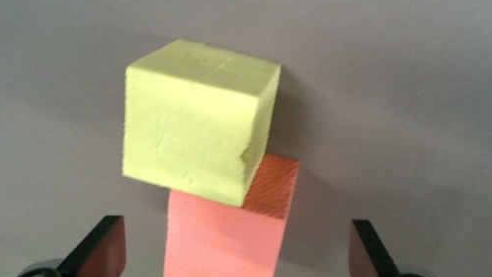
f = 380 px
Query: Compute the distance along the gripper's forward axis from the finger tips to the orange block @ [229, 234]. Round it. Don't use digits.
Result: three centimetres
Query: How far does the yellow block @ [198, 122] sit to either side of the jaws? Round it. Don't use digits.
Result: two centimetres to the left
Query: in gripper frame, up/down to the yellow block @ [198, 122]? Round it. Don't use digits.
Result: five centimetres up
